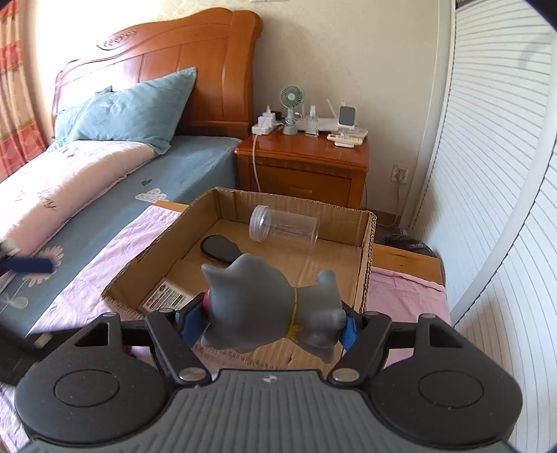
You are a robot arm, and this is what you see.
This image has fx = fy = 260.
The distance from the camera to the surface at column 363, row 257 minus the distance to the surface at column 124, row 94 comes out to -0.630 metres.
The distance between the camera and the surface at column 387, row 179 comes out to 1.183 metres.
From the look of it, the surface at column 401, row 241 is 0.879 metres from the camera.
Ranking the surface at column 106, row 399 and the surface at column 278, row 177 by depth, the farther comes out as the surface at column 278, row 177.
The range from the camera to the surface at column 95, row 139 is 0.932 metres.
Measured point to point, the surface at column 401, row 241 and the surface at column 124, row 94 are 1.354 metres apart.
